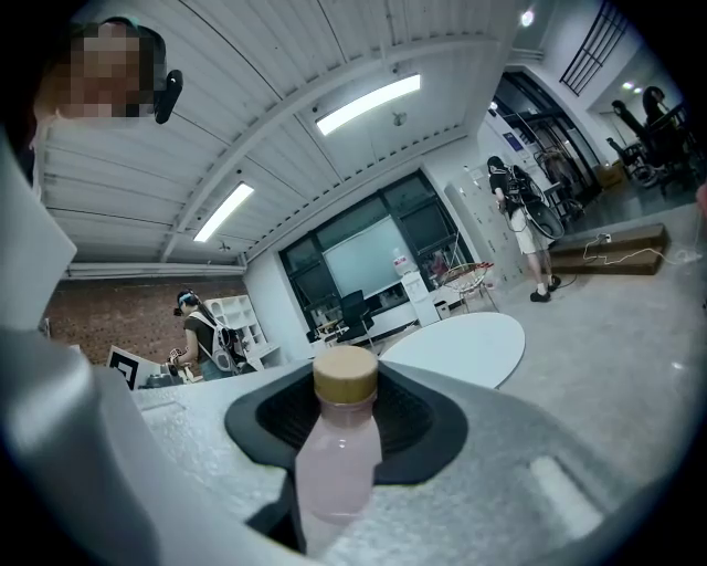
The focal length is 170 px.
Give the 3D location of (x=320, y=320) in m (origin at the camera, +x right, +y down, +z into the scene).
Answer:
(-0.641, 0.904, 3.597)

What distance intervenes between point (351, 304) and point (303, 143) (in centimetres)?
241.8

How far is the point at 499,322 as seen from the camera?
0.430 m

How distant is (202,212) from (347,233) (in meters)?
2.579

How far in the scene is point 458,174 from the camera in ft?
6.870

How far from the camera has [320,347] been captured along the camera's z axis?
3.222m

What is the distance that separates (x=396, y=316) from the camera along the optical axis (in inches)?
109.88

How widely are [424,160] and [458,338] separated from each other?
3259mm

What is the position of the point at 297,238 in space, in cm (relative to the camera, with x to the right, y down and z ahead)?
(-117.6, -92.2, 361.5)

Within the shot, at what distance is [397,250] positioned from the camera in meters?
2.534

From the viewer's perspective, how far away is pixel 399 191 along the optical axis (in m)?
3.045

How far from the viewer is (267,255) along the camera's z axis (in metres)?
3.518

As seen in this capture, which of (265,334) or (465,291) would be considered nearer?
(465,291)

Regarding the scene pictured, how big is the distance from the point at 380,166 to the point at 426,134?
106.1cm

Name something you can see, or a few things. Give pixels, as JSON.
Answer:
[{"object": "pale pink bottle", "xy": [338, 460]}, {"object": "tan cap", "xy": [345, 374]}]

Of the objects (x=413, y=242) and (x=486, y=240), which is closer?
(x=486, y=240)

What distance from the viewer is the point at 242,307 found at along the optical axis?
3180 millimetres

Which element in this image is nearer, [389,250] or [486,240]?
[486,240]
